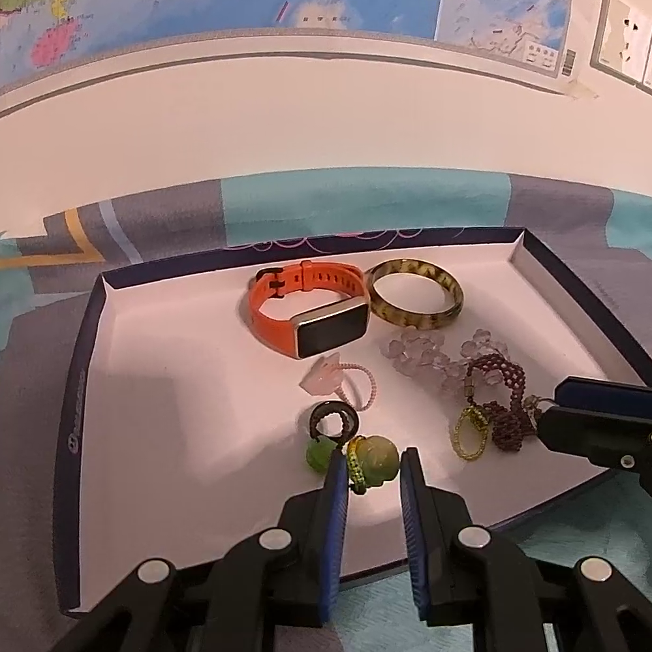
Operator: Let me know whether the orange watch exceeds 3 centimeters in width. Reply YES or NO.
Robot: YES
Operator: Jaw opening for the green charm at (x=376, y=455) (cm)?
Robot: 1.2 centimeters
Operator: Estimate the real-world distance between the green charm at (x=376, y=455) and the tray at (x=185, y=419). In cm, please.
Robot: 10.1 centimeters
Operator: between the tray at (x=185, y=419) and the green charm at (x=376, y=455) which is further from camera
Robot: The tray
